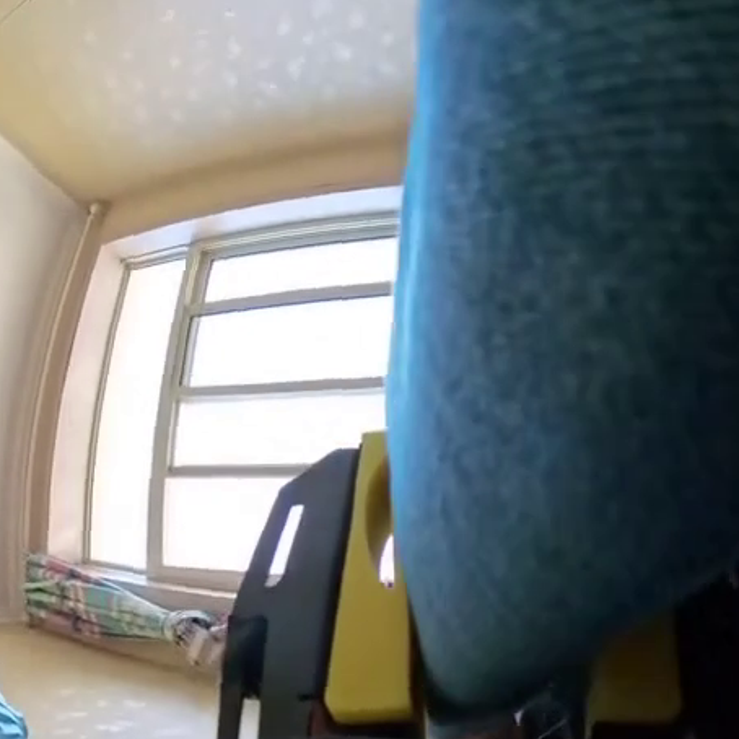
**Question:** How much distance separates the camera from the spot at pixel (354, 293), in m?
**Answer:** Roughly 2.16 m.

**Question:** How much distance separates the camera from the spot at pixel (337, 249), in m?
**Answer:** Roughly 2.32 m.

**Question:** How much distance separates the camera from the spot at pixel (355, 158), in m?
**Answer:** Roughly 2.16 m.

**Question:** How much distance separates the camera from the spot at pixel (362, 321), in m?
**Answer:** Roughly 2.12 m.

